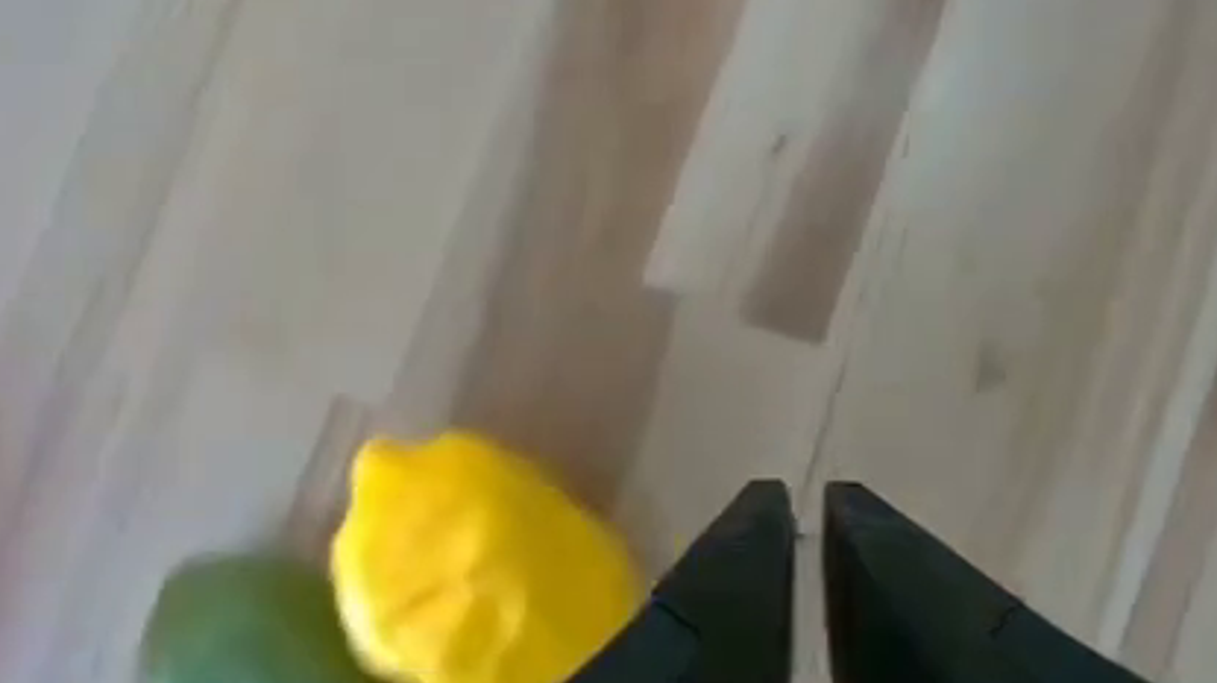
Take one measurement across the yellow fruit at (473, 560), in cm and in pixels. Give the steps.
Actual size: about 4.5 cm
Opposite edges: (379, 675), (543, 476)
Size in pixels = sqrt((543 - 379)^2 + (675 - 476)^2) = 258 px
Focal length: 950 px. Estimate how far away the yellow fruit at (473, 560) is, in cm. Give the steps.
Depth = focal length * actual size / size in pixels = 950 * 4.5 / 258 = 16.6 cm
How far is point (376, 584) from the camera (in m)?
0.162
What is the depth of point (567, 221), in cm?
21.1
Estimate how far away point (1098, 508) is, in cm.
21.2
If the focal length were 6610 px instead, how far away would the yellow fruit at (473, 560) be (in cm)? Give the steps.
Depth = focal length * actual size / size in pixels = 6610 * 4.5 / 258 = 115.3 cm
